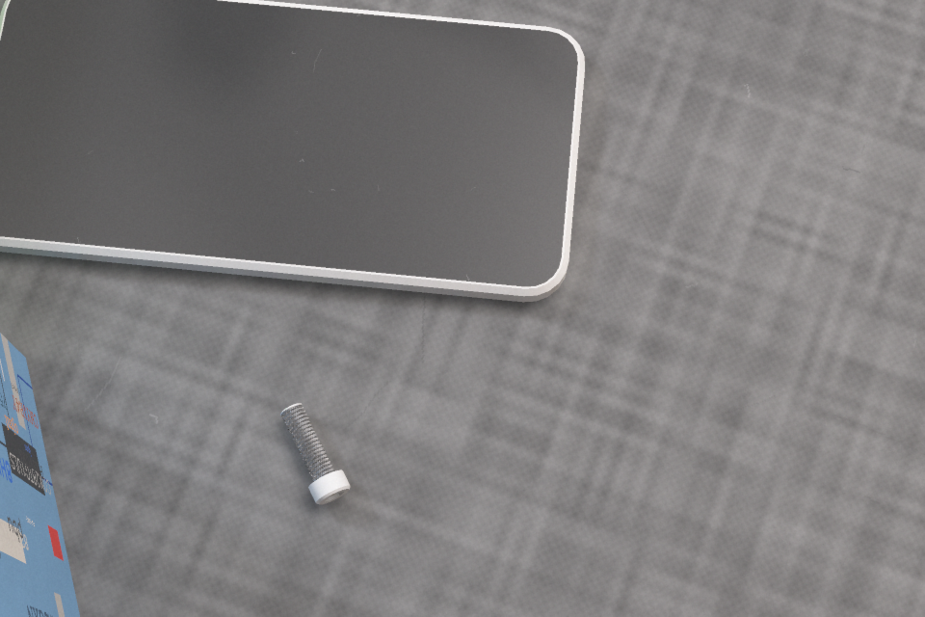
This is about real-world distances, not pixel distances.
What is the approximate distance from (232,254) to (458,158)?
63mm

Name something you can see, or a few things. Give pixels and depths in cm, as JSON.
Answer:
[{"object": "bolt", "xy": [314, 457], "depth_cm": 37.8}]

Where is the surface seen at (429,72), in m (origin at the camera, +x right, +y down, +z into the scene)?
(-0.009, -0.062, 0.406)

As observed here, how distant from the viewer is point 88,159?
1.307 ft

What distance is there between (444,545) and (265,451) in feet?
0.165

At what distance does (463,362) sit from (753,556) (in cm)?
8.6

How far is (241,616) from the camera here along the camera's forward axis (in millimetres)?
373

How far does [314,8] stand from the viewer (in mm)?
412

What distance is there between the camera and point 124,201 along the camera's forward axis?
0.395 meters

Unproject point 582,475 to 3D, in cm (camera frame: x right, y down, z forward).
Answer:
(3.0, 4.1, 38.4)

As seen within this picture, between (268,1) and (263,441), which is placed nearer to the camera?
(263,441)

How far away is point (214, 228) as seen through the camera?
15.48 inches

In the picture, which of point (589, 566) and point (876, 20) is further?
point (876, 20)

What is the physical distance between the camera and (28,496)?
351 mm

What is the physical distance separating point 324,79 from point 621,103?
79 mm

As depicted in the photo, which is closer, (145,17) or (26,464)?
(26,464)

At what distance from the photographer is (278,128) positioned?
15.80 inches

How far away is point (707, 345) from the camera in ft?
1.291
